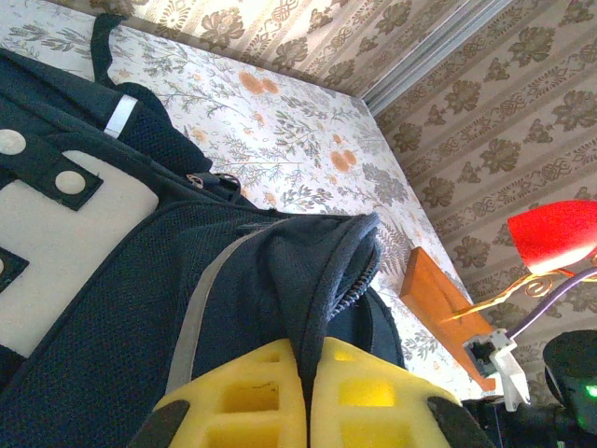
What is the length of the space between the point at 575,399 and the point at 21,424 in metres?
0.36

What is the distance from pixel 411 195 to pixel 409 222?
0.09 m

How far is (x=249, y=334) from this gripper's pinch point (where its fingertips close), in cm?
3.1

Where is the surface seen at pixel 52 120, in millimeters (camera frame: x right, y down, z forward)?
(-148, -62, 213)

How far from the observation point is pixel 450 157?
0.75 metres

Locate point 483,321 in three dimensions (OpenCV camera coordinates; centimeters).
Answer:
(31.3, 16.7, 62.1)

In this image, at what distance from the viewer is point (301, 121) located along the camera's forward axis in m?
0.57

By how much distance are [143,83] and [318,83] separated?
1.335 feet

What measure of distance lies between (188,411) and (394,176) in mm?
682

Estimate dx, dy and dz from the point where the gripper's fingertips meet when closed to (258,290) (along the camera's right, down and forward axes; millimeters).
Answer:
(-16, -13, 26)

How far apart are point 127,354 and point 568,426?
0.36m

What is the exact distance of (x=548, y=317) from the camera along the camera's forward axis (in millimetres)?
648

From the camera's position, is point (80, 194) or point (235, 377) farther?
point (80, 194)

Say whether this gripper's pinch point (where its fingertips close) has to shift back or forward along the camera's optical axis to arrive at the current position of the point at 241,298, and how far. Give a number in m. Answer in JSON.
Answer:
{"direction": "forward", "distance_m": 0.031}

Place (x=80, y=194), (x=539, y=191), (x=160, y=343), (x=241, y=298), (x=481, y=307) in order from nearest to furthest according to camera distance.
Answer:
(x=241, y=298), (x=160, y=343), (x=80, y=194), (x=481, y=307), (x=539, y=191)

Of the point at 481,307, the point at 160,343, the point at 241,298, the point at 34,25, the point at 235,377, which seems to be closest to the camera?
the point at 235,377

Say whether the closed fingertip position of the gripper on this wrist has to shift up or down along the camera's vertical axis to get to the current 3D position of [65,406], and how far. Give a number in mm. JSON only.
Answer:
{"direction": "down", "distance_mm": 38}

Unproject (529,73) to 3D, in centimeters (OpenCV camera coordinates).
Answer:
(40.4, -26.9, 63.9)

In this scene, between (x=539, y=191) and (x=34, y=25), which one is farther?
(x=539, y=191)

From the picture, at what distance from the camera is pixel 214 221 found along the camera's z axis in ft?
0.76

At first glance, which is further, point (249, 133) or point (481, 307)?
point (481, 307)

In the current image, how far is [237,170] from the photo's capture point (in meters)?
0.42

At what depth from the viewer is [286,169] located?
486 mm

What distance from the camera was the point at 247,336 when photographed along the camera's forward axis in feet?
0.39

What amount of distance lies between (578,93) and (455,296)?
0.39 metres

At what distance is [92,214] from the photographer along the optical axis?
19.8cm

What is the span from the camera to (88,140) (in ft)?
0.70
